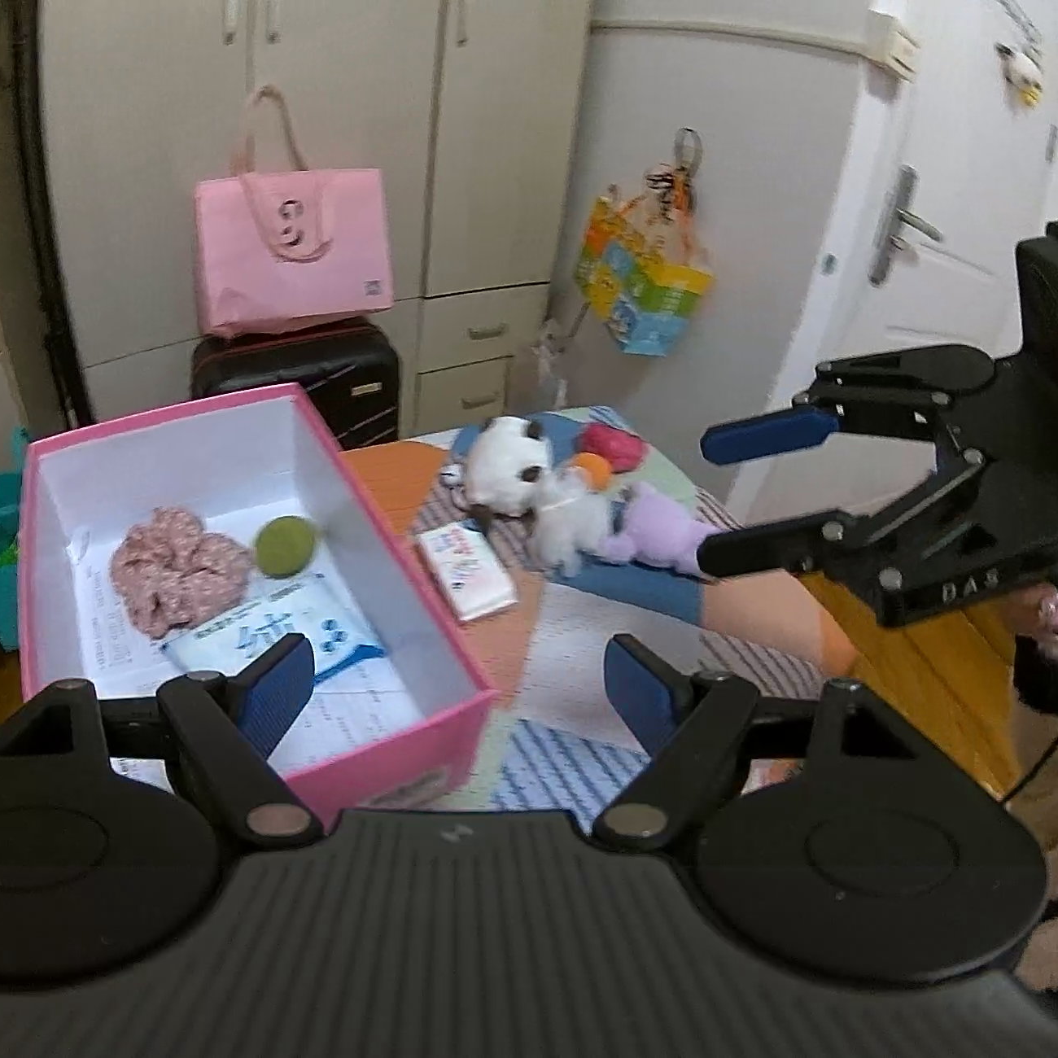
- From the camera's view, which side of the white plush toy at (574,519) should you push, right or left, to slide it toward the pink scrunchie at (177,574)?
- right
- With the camera looking straight north, which compass direction, west or east, leads from the white plush toy at (574,519) toward the pink scrunchie at (177,574)?
- west
- Discarding the one that sits lower in the picture, which of the wardrobe at (456,97) or the white plush toy at (574,519) is kept?
- the wardrobe
